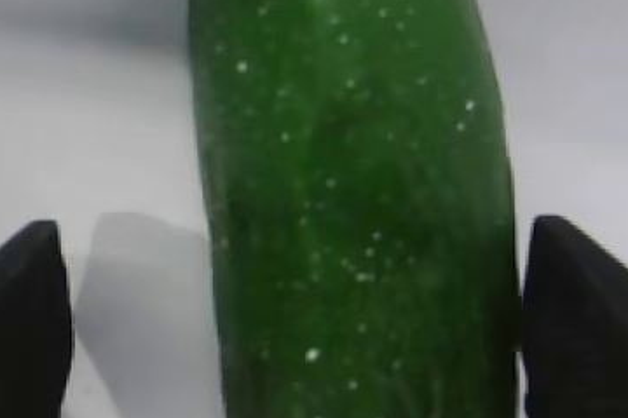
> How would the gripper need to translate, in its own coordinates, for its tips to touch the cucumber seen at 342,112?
Right: 6 mm, then up: 31 mm, then back: 11 mm
